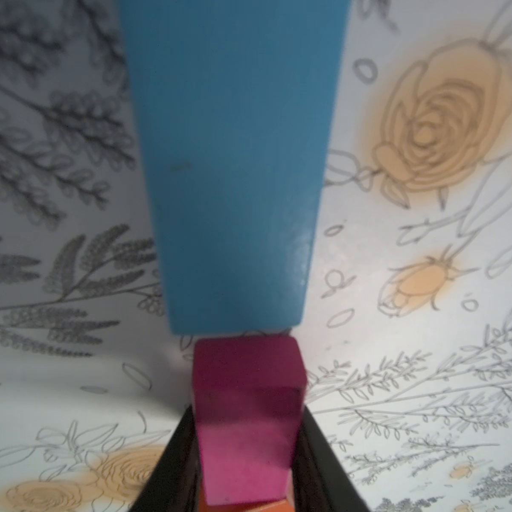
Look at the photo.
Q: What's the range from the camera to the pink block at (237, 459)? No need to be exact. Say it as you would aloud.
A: Three inches
